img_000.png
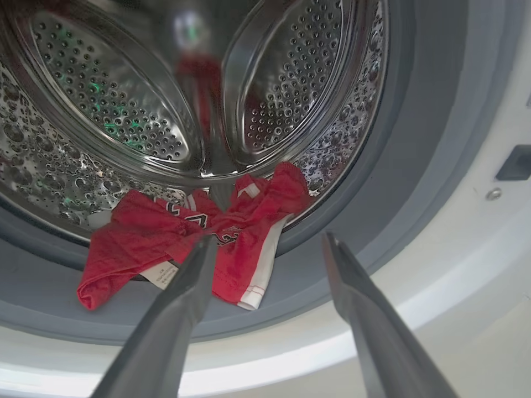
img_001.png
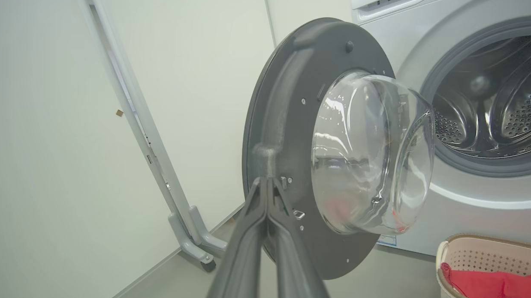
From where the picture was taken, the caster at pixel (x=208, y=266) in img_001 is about 54.5 centimetres away.
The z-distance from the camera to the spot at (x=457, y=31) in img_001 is 39.7 centimetres.
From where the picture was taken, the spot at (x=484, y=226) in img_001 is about 45.6 centimetres away.
